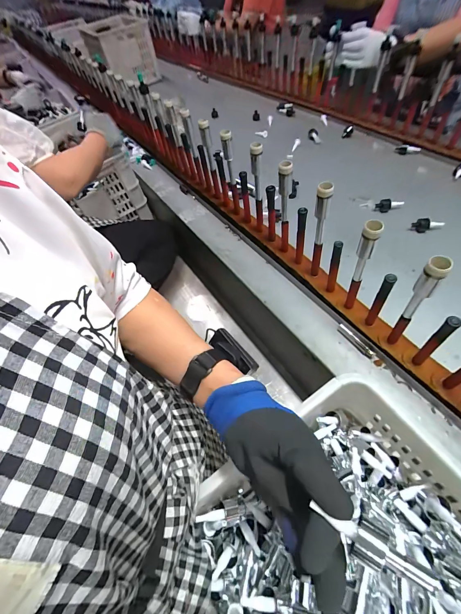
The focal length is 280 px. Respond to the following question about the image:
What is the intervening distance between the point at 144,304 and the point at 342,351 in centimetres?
38.6

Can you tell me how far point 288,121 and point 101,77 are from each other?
841 millimetres

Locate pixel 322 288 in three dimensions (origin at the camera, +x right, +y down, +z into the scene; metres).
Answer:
(0.202, -0.040, 0.607)

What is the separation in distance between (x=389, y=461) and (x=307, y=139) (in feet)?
3.612

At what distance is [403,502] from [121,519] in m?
0.382

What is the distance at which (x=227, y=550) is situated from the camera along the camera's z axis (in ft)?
1.204

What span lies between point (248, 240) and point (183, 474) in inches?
23.01

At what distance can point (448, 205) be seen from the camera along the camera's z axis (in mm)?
770

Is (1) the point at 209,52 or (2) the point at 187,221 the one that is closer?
(2) the point at 187,221

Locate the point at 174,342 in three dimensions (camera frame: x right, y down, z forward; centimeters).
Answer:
(-7.0, 4.5, 34.8)

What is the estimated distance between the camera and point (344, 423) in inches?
17.95

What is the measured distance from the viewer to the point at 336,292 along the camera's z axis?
1.951 ft

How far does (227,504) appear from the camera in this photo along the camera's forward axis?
15.12 inches

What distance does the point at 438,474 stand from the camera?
1.170 ft

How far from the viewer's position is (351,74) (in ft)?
3.472

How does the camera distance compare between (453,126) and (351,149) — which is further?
(351,149)

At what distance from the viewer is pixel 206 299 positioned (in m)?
0.881

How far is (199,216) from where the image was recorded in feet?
2.737

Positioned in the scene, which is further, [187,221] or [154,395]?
[187,221]

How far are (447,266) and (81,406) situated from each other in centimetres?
40.7

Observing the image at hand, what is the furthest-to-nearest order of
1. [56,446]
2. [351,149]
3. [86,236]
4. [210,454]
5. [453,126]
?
[351,149], [453,126], [210,454], [86,236], [56,446]

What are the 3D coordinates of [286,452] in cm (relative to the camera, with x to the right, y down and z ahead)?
(4.8, 12.5, 24.0)

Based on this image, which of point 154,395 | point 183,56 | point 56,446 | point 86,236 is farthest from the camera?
point 183,56
